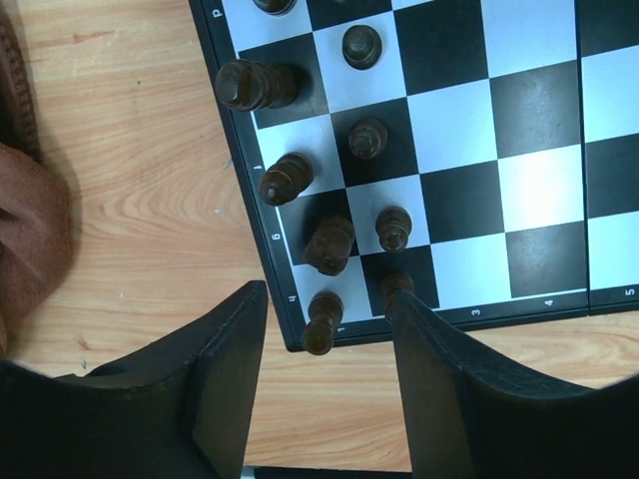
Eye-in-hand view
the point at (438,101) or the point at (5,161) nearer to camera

point at (438,101)

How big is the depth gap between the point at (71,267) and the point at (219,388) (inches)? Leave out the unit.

6.0

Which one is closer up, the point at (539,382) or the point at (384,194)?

point at (539,382)

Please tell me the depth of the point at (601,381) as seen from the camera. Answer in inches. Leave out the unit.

8.4

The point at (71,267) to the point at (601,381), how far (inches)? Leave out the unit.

11.3

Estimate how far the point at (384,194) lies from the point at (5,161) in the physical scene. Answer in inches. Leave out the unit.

6.7

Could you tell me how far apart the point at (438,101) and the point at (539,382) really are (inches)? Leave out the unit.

5.0

